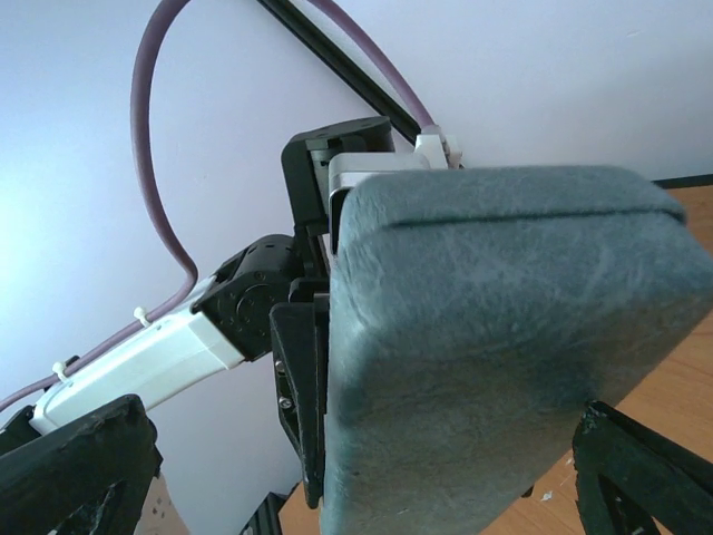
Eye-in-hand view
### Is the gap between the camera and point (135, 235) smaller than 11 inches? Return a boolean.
false

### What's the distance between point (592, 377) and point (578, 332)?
0.8 inches

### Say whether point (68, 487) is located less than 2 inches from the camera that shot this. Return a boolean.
false

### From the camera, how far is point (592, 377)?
3.2 inches

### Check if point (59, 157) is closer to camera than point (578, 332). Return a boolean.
false

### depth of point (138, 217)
27.4 inches

